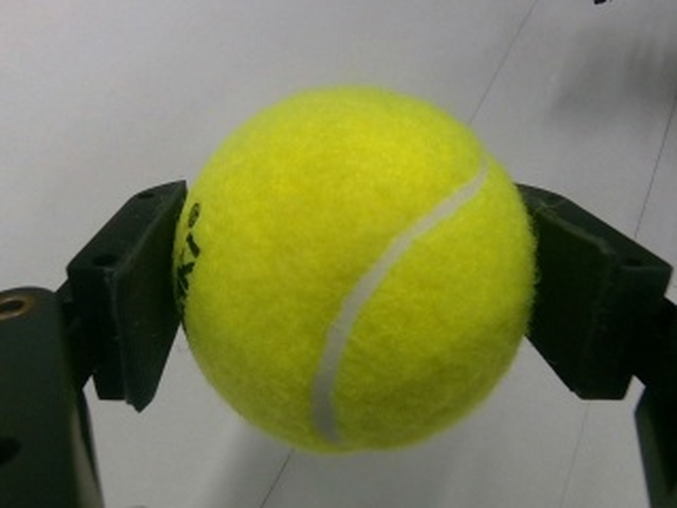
The ball at (356, 263) and the spot at pixel (24, 238): which of them is farther from the lens? Return JSON. -> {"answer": "spot at pixel (24, 238)"}
So how far away from us is the spot at pixel (37, 70) in this picture, in m? Roughly is fine. Return JSON. -> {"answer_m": 0.22}
distance camera the spot at pixel (214, 24)
Report lengths in m. Roughly is fine. Return JSON. -> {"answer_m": 0.25}
The spot at pixel (149, 32) or the spot at pixel (206, 318), which one's closer? Return JSON. -> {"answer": "spot at pixel (206, 318)"}
